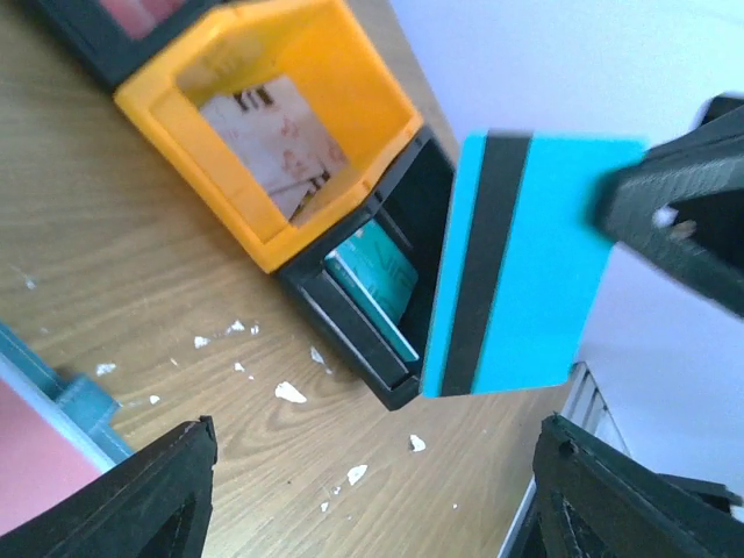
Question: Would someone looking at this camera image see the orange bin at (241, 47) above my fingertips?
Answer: yes

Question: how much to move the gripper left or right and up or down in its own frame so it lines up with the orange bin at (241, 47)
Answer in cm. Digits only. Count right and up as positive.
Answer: (-7.7, 8.3)

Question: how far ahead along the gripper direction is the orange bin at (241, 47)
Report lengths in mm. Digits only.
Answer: 230

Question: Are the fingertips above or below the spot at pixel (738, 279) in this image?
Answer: below

